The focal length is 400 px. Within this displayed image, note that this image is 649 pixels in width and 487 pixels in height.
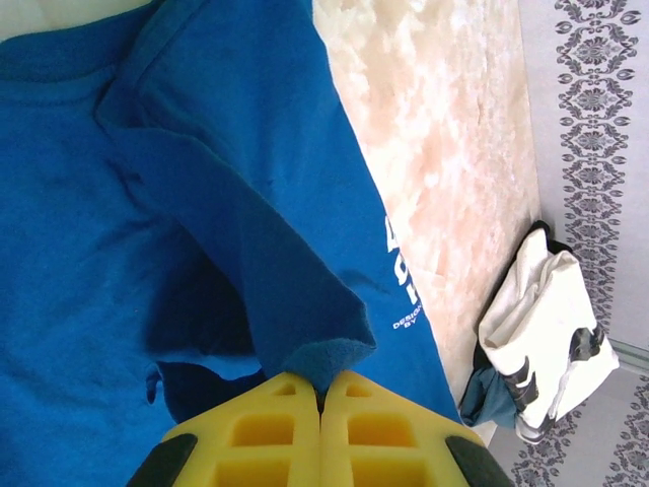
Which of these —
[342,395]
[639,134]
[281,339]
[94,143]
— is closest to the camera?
[342,395]

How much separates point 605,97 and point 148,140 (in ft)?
1.621

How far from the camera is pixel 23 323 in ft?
0.539

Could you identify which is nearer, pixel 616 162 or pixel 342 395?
pixel 342 395

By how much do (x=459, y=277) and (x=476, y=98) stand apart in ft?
0.650

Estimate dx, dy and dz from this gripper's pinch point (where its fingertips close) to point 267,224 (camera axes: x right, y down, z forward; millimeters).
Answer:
(-16, -41, 26)

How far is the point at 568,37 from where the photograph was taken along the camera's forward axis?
413 mm

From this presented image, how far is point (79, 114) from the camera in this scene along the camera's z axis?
0.156 metres

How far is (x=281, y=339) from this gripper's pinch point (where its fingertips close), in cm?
2.2

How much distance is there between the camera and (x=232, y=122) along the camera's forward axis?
19.4 centimetres

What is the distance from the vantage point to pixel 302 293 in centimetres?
11.2

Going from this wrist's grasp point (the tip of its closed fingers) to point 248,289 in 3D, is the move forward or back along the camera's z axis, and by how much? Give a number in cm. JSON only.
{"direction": "forward", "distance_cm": 2.5}

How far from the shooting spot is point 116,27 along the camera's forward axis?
0.517 ft

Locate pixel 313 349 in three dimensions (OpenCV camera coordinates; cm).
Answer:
(-0.1, 2.2, 8.5)

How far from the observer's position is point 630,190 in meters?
0.514

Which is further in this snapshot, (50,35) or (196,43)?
(196,43)

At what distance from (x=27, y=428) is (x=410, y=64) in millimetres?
329

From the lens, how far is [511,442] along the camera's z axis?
785 mm

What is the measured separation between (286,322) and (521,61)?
478 millimetres

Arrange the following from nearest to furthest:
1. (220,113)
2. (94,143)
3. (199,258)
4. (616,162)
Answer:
(94,143) → (220,113) → (199,258) → (616,162)

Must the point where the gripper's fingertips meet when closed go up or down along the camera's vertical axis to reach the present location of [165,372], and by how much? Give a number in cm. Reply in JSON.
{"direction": "down", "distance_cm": 3.3}

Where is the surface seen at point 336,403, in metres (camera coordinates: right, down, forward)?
(0.003, 0.029, 0.074)

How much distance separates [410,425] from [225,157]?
156 millimetres

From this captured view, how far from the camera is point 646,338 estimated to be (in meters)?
0.730

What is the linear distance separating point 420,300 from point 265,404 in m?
0.322

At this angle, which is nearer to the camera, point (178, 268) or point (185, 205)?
point (185, 205)

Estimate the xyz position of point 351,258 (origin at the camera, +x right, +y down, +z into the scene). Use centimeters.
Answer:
(2.5, 0.8, 29.9)
